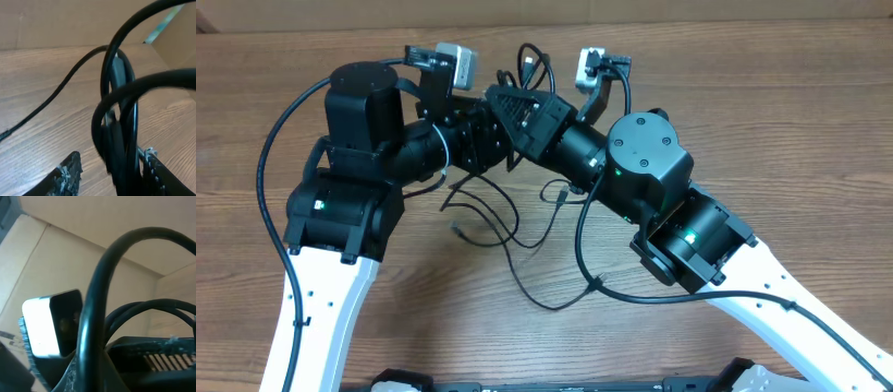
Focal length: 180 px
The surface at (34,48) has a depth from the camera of 612 mm.
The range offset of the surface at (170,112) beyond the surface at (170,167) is 164 mm.
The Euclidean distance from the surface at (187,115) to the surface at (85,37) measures 571 mm.
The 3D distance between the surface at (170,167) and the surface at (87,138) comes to 309 mm.
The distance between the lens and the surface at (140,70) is 820 mm.
